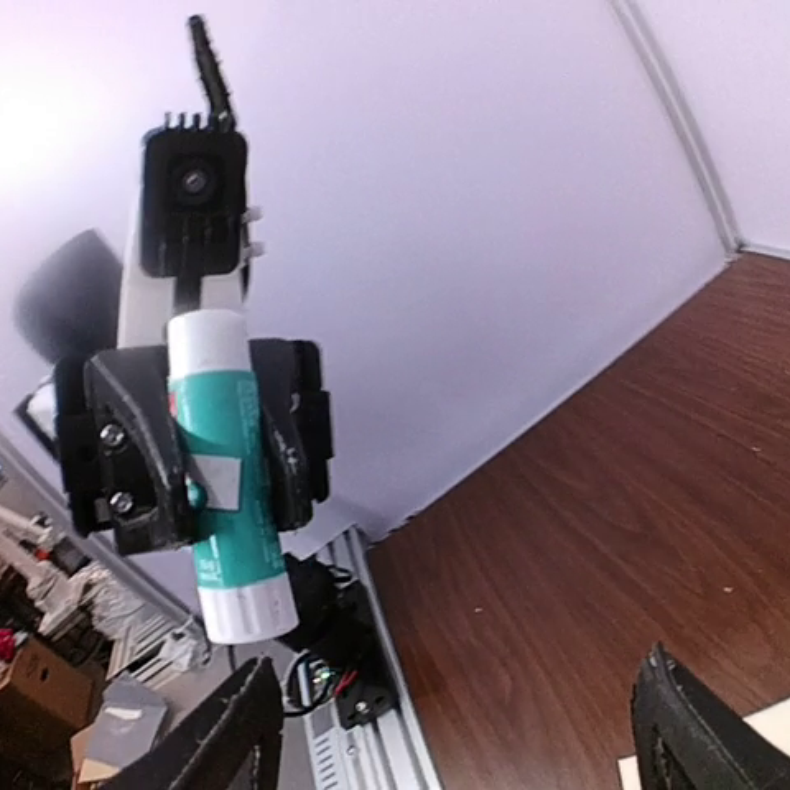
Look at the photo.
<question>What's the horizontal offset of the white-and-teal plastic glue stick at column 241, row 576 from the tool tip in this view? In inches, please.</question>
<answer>left: 2.0 in</answer>
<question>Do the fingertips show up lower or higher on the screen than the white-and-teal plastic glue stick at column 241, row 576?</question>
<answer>lower</answer>
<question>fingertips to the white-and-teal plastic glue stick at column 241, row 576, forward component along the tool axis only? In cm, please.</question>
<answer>around 2.8 cm</answer>
